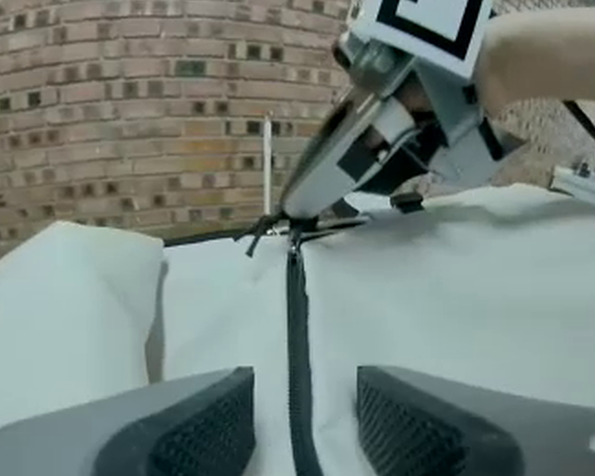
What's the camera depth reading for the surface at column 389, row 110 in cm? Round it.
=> 15
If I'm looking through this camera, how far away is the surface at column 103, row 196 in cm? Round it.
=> 78
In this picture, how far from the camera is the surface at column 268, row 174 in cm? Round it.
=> 91
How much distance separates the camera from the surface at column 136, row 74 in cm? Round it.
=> 66
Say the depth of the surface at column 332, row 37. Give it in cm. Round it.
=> 81
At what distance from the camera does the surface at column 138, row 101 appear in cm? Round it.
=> 70
